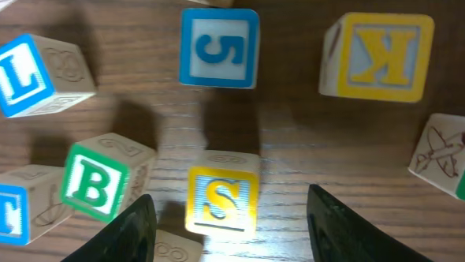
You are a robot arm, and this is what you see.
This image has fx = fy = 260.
* **jaw tips to the blue block near (220, 42) forward along the gripper's axis:** 3.2 centimeters
* **jaw tip to the yellow-edged block near (221, 207) distance:** 1.3 centimeters
* **the blue block near (220, 42) vert. offset from the tool axis, wrist cam:** up by 5.7 centimeters
